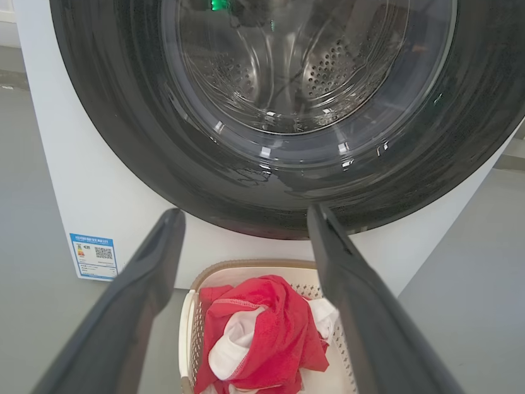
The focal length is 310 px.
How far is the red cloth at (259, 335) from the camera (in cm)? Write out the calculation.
Actual span ≈ 14.9 cm
Opposite edges: (204, 335), (318, 335)
Apparent span = 318 − 204 = 114 px
Depth = focal length × actual span ÷ apparent span = 310 × 14.9 ÷ 114 = 40.5 cm
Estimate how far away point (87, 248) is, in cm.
48.1
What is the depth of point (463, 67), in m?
0.303
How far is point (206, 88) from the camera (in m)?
0.360
